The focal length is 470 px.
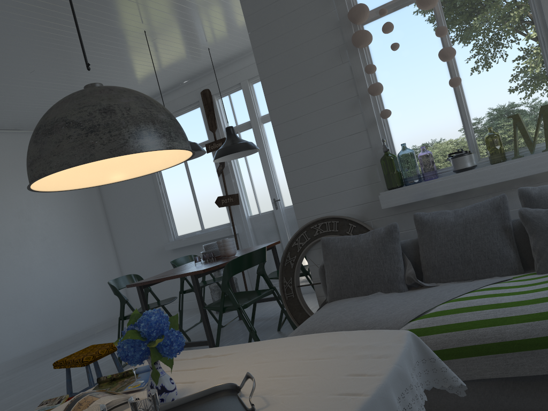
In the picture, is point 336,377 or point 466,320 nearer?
point 336,377

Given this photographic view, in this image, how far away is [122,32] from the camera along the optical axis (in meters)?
5.36

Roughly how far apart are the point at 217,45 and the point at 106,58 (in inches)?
57.8

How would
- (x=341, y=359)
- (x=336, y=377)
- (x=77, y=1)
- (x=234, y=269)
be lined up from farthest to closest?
(x=77, y=1), (x=234, y=269), (x=341, y=359), (x=336, y=377)

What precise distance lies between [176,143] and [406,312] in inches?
70.0

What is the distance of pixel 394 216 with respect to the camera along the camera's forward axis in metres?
3.93

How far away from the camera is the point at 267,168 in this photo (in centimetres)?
717

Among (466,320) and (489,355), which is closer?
(489,355)

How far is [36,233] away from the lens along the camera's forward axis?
7.82 metres

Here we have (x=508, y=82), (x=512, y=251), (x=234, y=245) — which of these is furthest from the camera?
(x=234, y=245)

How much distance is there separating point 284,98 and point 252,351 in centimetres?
273

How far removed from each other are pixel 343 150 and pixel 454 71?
1054mm

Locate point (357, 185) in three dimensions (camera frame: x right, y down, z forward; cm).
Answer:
(72, -24, 406)

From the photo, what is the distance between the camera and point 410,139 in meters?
3.85

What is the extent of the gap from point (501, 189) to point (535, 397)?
1706mm

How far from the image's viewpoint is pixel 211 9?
5361 mm

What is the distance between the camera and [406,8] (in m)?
3.73

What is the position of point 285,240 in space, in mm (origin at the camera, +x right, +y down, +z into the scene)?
(174, 400, 7182)

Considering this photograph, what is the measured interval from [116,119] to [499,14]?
3079 millimetres

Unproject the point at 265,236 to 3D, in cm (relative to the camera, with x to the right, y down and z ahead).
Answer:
(-13, 35, 742)

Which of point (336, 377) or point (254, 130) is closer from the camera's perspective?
point (336, 377)

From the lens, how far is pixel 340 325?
9.55 ft

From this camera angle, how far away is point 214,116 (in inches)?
294
